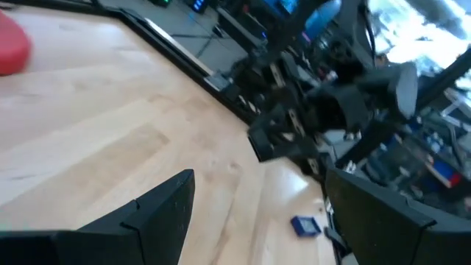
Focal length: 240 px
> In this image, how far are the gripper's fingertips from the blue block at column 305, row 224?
I estimate 37.8 cm.
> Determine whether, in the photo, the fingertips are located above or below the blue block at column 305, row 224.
The fingertips appear above the blue block at column 305, row 224 in the photo.
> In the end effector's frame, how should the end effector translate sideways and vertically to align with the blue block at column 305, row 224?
Shift 11.4 cm right and 25.1 cm down.
